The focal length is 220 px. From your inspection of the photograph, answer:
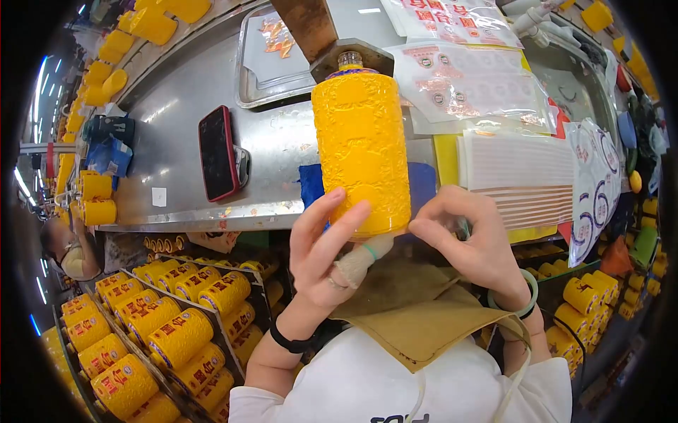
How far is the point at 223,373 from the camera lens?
14.16 inches

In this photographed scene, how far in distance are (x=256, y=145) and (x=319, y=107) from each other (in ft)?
0.639

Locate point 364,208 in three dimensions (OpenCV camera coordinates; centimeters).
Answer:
(1.4, 0.3, 17.1)

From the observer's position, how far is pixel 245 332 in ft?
1.732

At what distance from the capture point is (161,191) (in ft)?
1.266

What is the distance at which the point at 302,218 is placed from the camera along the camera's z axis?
18.6 centimetres

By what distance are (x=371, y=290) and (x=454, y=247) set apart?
199 mm

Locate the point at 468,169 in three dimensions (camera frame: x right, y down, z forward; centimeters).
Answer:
(16.9, -4.8, 26.2)

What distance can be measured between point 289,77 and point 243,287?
529mm

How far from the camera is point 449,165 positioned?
28.4 cm

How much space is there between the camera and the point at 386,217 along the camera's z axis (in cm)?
19.2

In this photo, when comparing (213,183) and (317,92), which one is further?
(213,183)

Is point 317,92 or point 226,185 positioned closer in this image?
point 317,92

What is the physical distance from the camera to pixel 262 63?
0.316 meters

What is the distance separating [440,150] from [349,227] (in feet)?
0.658

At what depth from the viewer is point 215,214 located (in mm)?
353

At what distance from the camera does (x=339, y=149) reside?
0.587 ft

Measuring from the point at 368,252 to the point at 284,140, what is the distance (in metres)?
0.234

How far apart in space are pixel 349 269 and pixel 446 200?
111mm

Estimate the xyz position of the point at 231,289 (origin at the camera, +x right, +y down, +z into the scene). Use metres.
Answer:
(-0.297, 0.222, 0.477)
